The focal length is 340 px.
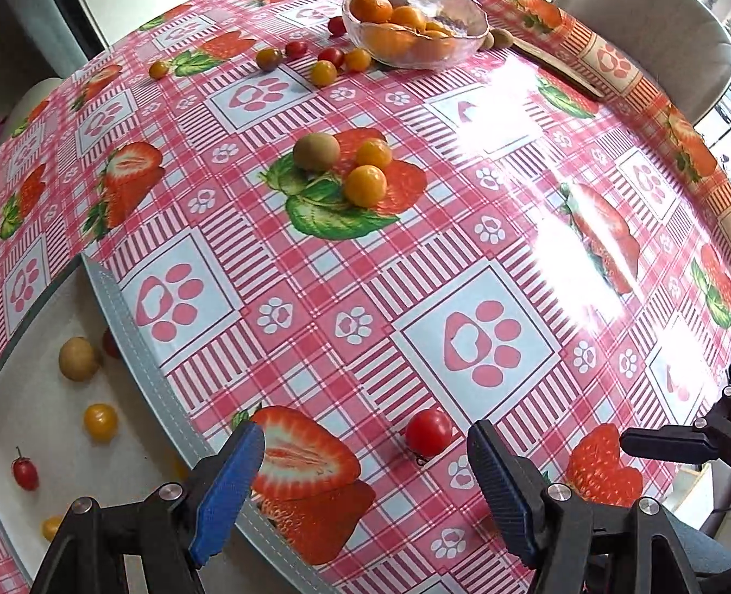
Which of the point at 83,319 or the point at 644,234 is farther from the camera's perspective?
the point at 644,234

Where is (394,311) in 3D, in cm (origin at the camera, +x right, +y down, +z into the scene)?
(1.4, 0.8, 17.0)

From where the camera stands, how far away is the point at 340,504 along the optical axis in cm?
14.0

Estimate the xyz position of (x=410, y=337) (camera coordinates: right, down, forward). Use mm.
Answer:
(22, 20, 166)

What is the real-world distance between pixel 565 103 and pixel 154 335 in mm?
378

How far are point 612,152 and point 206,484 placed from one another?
0.36m

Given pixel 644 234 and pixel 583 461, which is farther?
pixel 644 234

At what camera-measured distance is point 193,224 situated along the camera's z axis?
18.5 centimetres

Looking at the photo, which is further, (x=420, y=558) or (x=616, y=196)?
(x=616, y=196)

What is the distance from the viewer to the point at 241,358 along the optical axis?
0.527 ft

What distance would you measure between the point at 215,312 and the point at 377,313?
3.41 inches

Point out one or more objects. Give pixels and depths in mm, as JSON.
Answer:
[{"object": "red cherry tomato", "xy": [428, 432], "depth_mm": 137}, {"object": "grey box", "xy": [156, 361], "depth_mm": 156}, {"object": "tabletop", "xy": [416, 269], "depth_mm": 178}]

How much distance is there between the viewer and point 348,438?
0.15m

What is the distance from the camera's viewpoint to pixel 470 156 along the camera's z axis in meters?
0.20

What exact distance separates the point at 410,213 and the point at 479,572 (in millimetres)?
207

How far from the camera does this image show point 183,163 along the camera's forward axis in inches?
7.88

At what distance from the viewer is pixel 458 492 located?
14.2 centimetres

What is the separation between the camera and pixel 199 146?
0.672 ft
